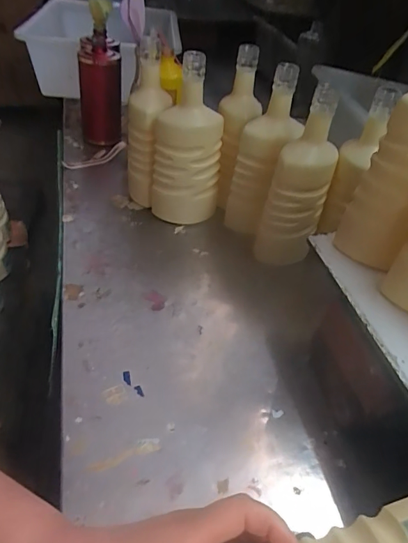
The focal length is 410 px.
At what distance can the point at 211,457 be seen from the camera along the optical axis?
1.331 feet

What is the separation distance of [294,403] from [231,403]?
7.2 centimetres

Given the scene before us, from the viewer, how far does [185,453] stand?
40.6cm

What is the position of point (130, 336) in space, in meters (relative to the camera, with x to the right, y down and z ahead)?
(-0.090, 0.080, 0.505)

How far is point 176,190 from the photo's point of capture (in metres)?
0.64

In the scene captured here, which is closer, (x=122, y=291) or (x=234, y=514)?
(x=234, y=514)

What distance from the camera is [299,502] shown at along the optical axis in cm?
38.1

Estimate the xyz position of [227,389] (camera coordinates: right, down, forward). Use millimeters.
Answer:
(26, 134, 464)

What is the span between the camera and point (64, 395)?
0.44 meters

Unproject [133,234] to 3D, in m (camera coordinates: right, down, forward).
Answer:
(-0.113, -0.060, 0.661)

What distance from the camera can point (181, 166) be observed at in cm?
61.4

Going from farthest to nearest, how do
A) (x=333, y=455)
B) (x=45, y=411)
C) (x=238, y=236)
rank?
(x=45, y=411) > (x=238, y=236) > (x=333, y=455)

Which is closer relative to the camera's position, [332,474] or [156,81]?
[332,474]

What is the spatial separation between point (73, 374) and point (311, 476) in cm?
27.0

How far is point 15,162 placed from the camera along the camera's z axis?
4.650ft

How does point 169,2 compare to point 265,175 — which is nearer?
point 265,175

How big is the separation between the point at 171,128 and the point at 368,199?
0.29 meters

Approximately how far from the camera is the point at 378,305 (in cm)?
41.9

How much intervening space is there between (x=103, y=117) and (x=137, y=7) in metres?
0.27

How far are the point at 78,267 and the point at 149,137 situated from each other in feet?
0.71

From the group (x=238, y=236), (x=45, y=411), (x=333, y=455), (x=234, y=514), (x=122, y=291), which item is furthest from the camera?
(x=45, y=411)

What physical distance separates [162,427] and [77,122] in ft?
2.26

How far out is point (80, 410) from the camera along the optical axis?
425 mm
